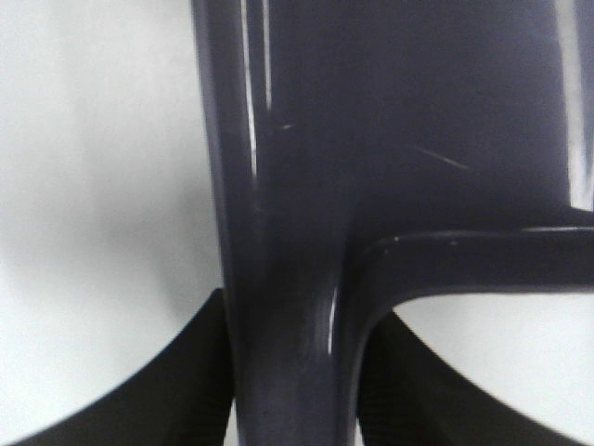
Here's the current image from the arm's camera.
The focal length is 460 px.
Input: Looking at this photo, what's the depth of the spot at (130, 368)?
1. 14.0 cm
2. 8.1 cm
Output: 1. 14.0 cm
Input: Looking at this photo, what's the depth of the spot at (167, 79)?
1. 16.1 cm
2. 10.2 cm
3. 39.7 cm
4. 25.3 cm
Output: 2. 10.2 cm
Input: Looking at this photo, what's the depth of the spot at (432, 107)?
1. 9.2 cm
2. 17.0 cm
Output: 1. 9.2 cm
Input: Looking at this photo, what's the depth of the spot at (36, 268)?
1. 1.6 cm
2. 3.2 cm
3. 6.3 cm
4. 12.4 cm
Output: 4. 12.4 cm
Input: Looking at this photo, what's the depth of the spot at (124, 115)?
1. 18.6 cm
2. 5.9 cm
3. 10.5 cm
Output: 3. 10.5 cm
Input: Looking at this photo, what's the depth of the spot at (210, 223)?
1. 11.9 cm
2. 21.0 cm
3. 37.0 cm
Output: 1. 11.9 cm
